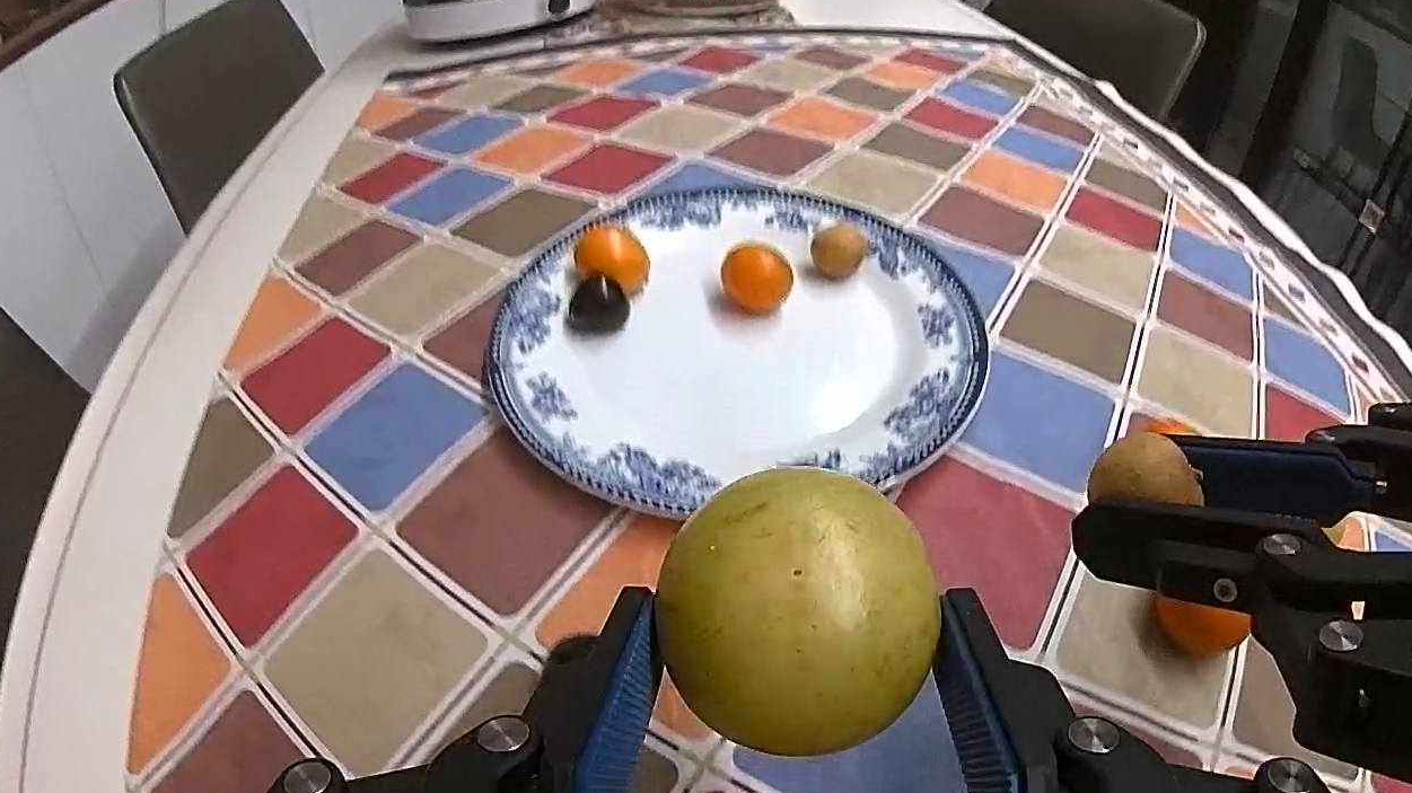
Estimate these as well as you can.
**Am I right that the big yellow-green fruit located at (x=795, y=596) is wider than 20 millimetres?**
Yes.

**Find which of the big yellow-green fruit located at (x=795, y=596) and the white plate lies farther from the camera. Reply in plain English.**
Of the pair the big yellow-green fruit located at (x=795, y=596) and the white plate, the one farther out is the white plate.

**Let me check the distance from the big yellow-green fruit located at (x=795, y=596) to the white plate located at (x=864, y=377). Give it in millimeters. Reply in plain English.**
From the big yellow-green fruit located at (x=795, y=596) to the white plate located at (x=864, y=377) it is 205 millimetres.

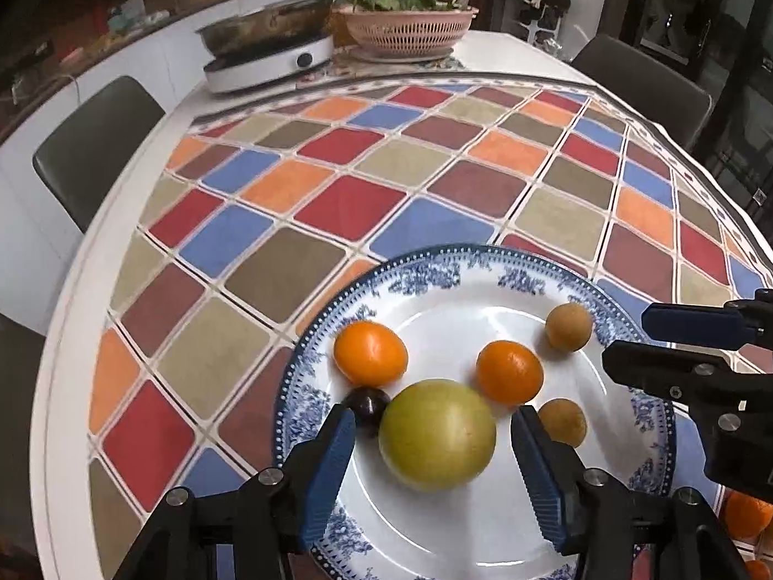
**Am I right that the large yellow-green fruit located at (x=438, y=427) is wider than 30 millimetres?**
Yes.

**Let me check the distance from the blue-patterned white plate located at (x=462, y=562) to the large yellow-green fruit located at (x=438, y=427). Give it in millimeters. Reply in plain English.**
From the blue-patterned white plate located at (x=462, y=562) to the large yellow-green fruit located at (x=438, y=427) it is 74 millimetres.

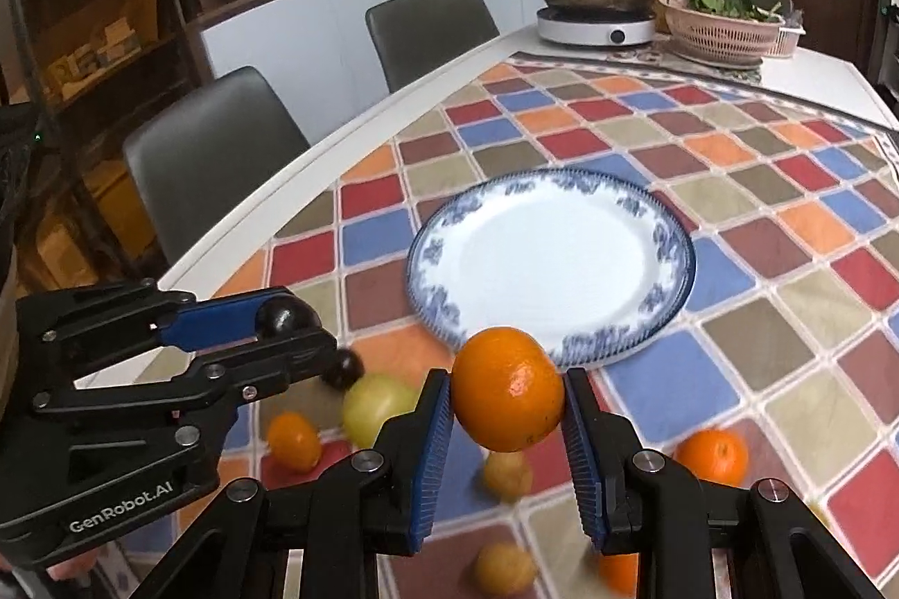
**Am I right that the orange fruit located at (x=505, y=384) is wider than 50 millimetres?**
No.

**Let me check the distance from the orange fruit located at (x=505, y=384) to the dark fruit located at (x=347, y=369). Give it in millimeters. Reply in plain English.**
From the orange fruit located at (x=505, y=384) to the dark fruit located at (x=347, y=369) it is 181 millimetres.

